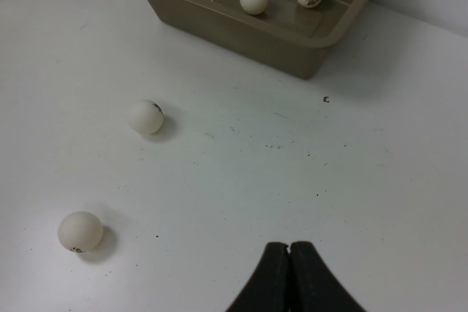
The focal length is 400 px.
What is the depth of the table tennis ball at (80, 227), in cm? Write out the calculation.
Real span ~ 4.0 cm
Edges: (80, 211), (80, 252)
Span in the image = 252 - 211 = 41 px
Distance from the camera = focal length * real span / span in the image = 400 * 4.0 / 41 = 39.0 cm
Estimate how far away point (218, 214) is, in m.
0.444
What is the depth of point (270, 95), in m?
0.526
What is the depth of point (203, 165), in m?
0.473
